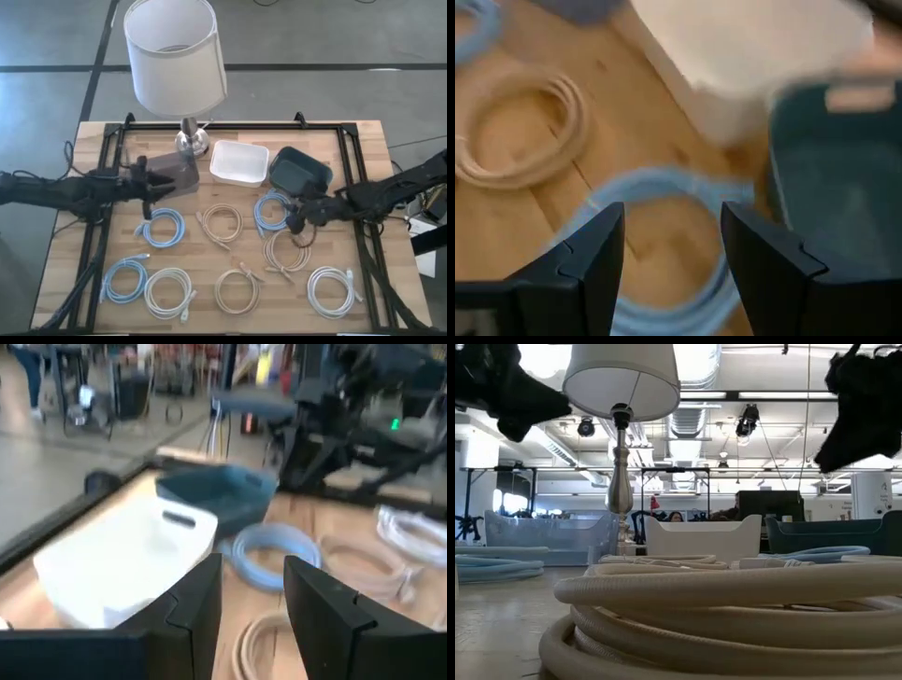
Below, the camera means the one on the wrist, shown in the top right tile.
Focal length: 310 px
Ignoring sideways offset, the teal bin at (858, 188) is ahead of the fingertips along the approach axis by 126 mm.
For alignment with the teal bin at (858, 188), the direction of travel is right.
